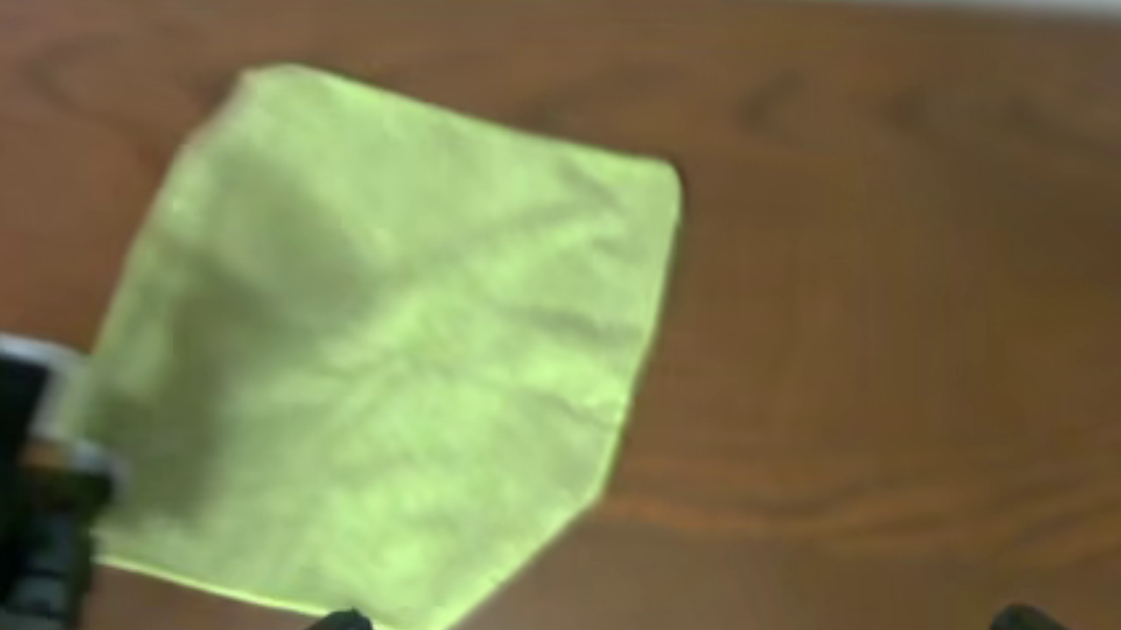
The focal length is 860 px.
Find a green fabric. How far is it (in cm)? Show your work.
Position in the image: (353, 381)
Edges: (117, 292), (620, 425)
Span in the image = √((620 - 117)² + (425 - 292)²) = 520 px
Actual span ≈ 30.3 cm
Depth = focal length · actual span / span in the image = 860 · 30.3 / 520 = 50.1 cm
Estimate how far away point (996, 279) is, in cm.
50.3
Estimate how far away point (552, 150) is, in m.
0.515
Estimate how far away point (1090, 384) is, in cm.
49.0
